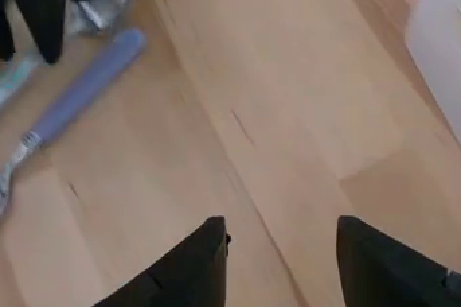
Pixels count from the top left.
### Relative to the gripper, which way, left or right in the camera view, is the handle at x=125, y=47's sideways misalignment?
Left

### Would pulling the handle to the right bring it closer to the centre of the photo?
Yes

